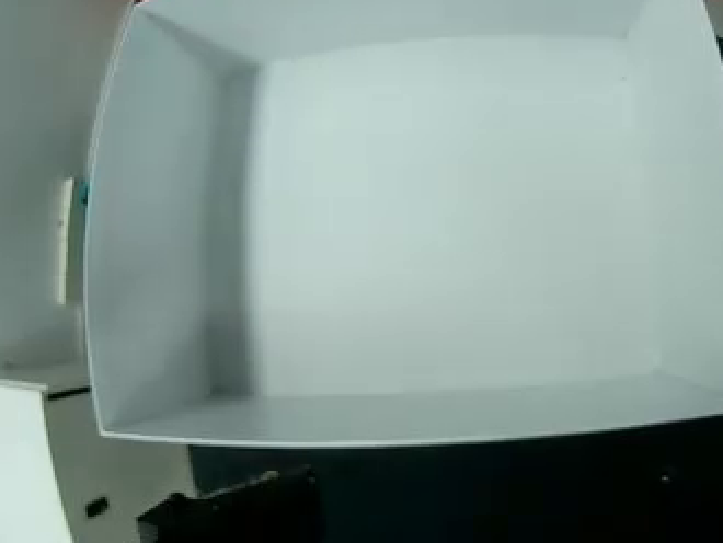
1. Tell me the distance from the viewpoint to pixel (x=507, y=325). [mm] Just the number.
324
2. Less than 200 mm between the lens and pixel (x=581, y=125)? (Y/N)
N
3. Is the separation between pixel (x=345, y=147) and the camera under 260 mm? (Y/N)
N
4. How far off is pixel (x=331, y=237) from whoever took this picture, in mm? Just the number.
365
